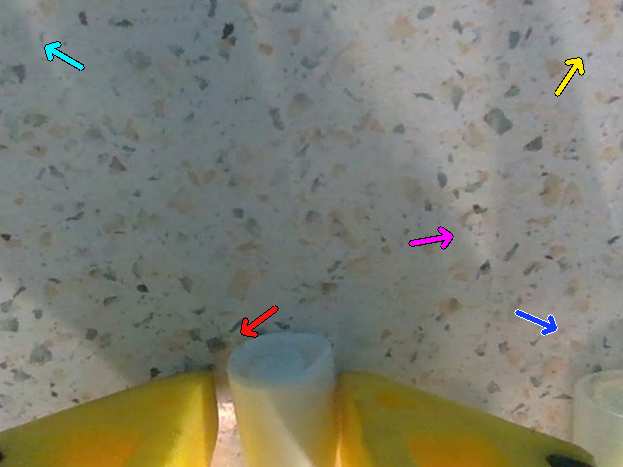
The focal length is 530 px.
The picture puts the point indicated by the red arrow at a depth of 9.0 centimetres.
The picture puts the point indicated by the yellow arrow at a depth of 8.6 centimetres.
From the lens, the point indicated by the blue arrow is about 10.1 centimetres away.
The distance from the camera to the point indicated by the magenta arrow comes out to 9.2 centimetres.
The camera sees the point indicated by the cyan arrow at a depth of 7.1 centimetres.
